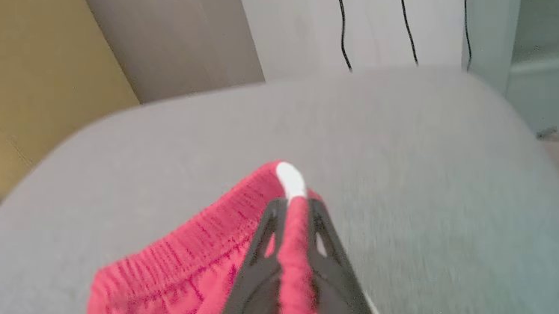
- the spot at (153,185) camera depth: 323mm
- closer: the spot at (121,250) or the spot at (542,249): The spot at (542,249)
- viewer distance to the spot at (126,236): 273mm
